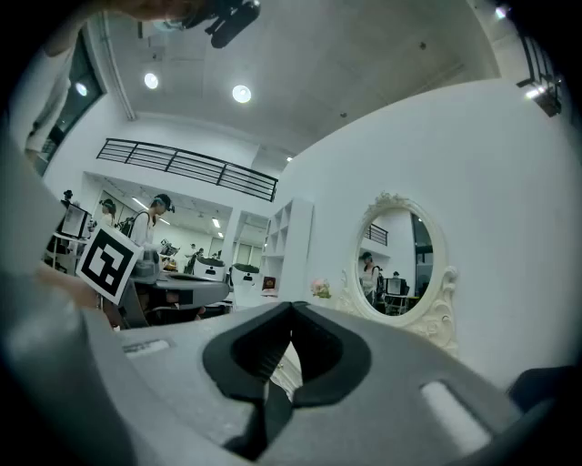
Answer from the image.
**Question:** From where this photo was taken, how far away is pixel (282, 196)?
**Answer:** 287.1 centimetres.

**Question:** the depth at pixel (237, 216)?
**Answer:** 314.5 centimetres.

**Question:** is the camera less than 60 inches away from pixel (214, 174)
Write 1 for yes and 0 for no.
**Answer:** 0

